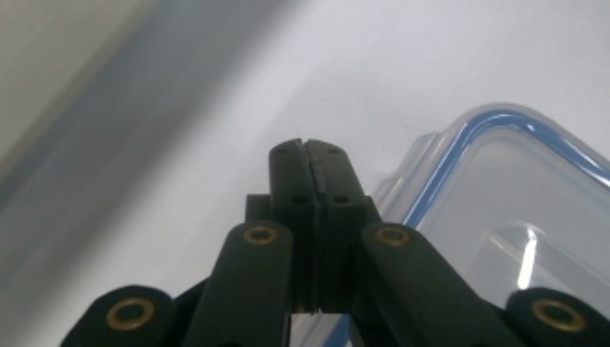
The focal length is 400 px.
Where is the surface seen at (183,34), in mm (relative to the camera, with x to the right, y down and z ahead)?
(-51, -58, 164)

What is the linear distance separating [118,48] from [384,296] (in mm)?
143

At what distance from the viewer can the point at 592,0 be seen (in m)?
0.210

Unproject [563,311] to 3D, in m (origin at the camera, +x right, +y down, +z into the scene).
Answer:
(0.039, 0.021, 0.063)

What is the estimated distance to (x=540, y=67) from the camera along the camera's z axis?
196mm

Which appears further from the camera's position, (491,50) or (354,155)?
(491,50)

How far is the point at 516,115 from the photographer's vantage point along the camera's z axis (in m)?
0.188

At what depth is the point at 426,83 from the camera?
18.2 cm

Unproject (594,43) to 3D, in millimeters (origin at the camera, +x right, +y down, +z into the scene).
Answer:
(140, -63, 205)

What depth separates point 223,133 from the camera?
0.525ft

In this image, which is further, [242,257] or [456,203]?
[456,203]

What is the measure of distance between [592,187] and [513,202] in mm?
41

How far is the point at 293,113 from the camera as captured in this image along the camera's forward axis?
16.8 cm

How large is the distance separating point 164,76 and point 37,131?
5.2 centimetres

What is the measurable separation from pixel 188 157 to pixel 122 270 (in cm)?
4.9

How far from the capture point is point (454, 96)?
0.604ft

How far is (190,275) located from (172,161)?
4.5 cm

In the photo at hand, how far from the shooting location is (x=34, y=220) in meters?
0.139

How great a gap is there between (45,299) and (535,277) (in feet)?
0.644

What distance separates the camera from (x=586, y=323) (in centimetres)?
6.1

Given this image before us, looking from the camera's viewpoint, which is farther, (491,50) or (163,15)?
(491,50)

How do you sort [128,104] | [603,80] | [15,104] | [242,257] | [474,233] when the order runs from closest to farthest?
[242,257] < [15,104] < [128,104] < [474,233] < [603,80]

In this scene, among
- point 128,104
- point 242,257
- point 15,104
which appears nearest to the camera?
point 242,257
